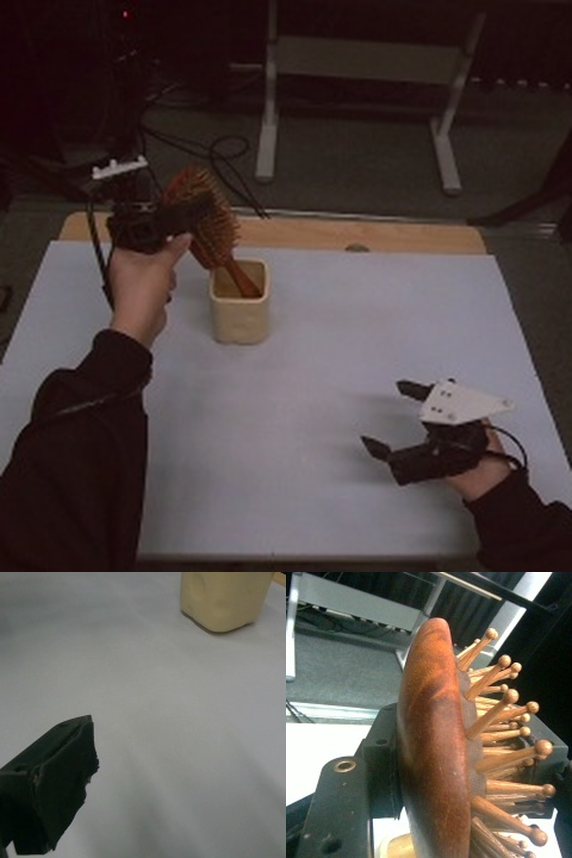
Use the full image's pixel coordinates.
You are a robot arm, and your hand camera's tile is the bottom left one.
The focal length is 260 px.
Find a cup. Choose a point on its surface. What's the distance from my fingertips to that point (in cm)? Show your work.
Where the fingertips would meet: at (198, 730), depth ≈ 11.2 cm
Cup: at (224, 599), depth ≈ 27.1 cm
Forward = object depth - fingertip depth = 27.1 - 11.2 = 15.9 cm
Right of the fingertips ≈ 4.0 cm
Down from the fingertips ≈ -12.7 cm
Distance = sqrt(forward^2 + right^2 + down^2) = sqrt(15.9^2 + 4.0^2 + (-12.7)^2) = 20.7 cm
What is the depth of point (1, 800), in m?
0.061
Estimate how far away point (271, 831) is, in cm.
16.4
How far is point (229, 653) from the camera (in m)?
0.287
